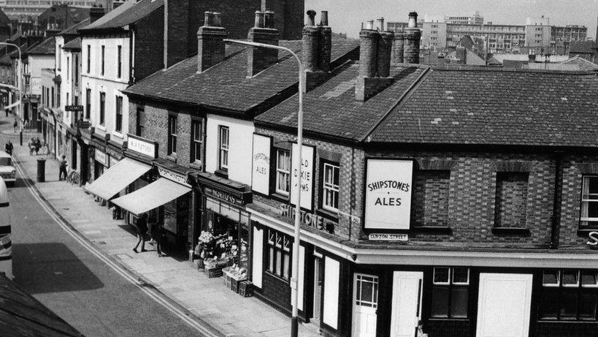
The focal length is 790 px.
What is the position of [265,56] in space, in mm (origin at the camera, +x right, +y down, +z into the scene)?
(-1327, -4420, 31151)

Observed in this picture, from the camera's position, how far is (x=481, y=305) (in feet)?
70.8

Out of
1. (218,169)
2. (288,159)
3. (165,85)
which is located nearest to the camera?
(288,159)

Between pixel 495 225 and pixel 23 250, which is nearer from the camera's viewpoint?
pixel 495 225

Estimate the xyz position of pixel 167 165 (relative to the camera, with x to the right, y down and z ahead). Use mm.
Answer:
(-5622, -124, 33805)

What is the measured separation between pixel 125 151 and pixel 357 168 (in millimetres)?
19675

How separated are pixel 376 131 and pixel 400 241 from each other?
3.10m

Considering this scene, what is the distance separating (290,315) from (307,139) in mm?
5650

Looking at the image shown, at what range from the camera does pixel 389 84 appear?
79.8 ft

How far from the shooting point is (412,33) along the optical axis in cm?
2683

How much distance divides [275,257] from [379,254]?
5646 millimetres

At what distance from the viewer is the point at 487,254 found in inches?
836

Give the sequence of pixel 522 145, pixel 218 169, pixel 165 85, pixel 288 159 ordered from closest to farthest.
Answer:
pixel 522 145 → pixel 288 159 → pixel 218 169 → pixel 165 85

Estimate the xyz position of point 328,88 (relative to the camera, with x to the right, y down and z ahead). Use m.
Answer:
(0.99, -2.68, 26.48)

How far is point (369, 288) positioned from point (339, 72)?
28.4 feet

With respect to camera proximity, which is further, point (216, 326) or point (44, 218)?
point (44, 218)

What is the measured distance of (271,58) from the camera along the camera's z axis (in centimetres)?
3135

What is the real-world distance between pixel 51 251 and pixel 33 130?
51.1 meters

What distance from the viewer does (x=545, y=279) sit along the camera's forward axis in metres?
21.7

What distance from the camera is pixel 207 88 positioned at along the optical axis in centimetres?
3236

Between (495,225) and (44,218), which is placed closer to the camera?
(495,225)

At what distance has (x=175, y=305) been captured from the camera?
25.4m

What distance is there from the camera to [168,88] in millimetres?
35549
